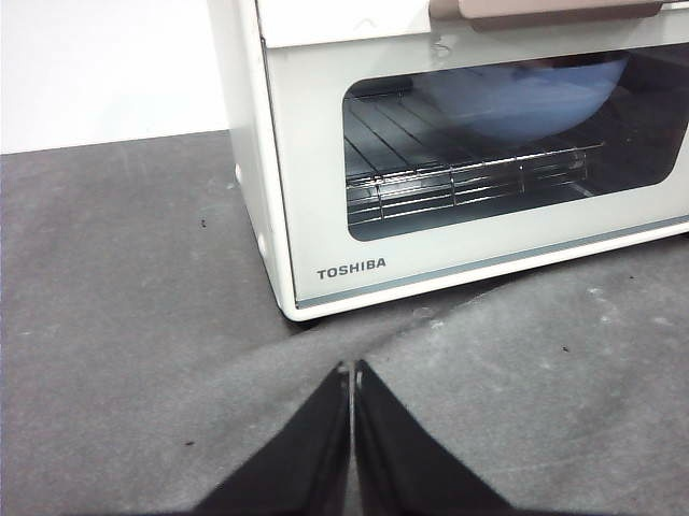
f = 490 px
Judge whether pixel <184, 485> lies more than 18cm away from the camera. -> Yes.
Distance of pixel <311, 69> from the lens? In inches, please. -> Roughly 8.4in.
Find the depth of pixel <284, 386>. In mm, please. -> Roughly 276mm.
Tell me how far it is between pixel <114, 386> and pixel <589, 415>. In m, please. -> Roughly 0.260m.
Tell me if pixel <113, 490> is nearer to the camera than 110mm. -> No.
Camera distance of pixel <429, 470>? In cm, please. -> Roughly 7.3cm.
